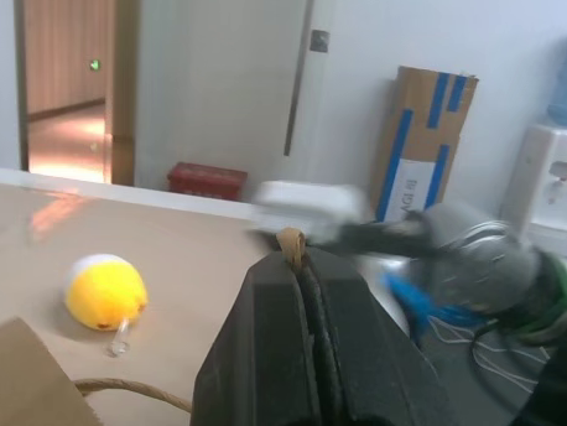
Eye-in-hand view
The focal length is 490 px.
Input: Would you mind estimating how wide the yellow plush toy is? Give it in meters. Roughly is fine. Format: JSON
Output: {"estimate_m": 0.07}
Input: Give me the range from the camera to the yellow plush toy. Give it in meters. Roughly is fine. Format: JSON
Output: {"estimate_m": 0.41}
